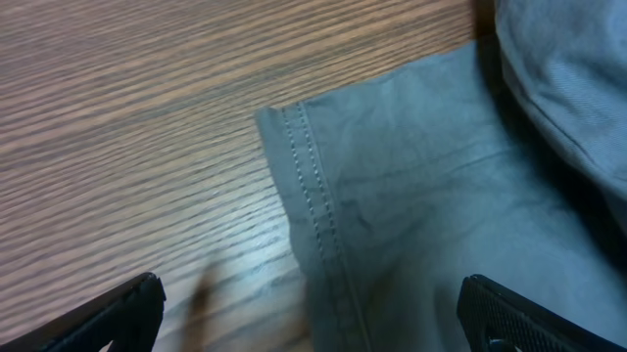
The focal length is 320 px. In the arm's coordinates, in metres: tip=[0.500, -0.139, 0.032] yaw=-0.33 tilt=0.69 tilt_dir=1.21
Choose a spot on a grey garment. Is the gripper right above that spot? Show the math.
Grey garment: pixel (425, 186)
Where the gripper would land: (308, 282)
Gap right in the image ≈ 0.052 m
Gap up in the image ≈ 0.041 m
Image right, in the arm's axes = (cos(yaw), sin(yaw)) = (cos(-0.33), sin(-0.33)) = (0.946, -0.324)
Image up, in the arm's axes = (-sin(yaw), cos(yaw)) = (0.324, 0.946)
Move = gap right × image right + gap up × image up = 0.052 × (0.946, -0.324) + 0.041 × (0.324, 0.946) = (0.062, 0.022) m
Goal = tip + move = (0.500, -0.139) + (0.062, 0.022) = (0.562, -0.117) m
Length of the move = √(0.062² + 0.022²) = 0.066 m
Lined up (within 0.02 m)? 0.066 ≥ 0.02, so no
